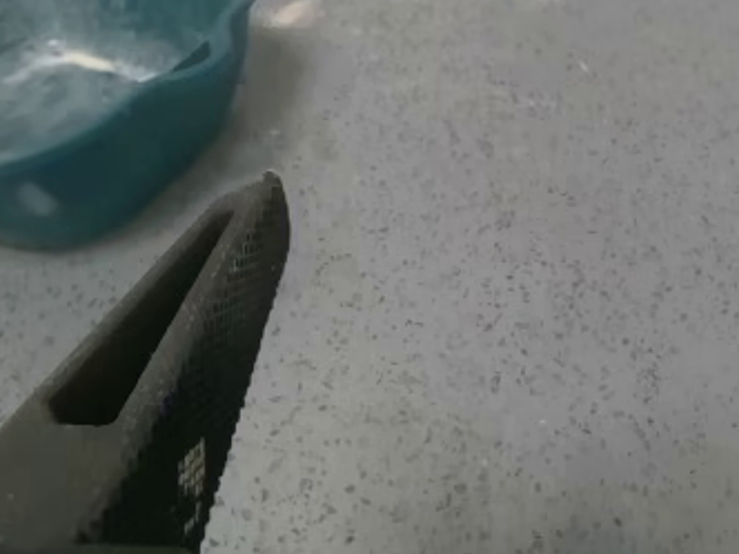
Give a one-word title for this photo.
Countertop
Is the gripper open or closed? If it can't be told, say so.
Can't tell, only one finger is clearly visible
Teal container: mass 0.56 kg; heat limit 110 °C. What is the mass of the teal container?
0.56 kg
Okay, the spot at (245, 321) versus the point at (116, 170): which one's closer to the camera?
the spot at (245, 321)
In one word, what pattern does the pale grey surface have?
Speckled
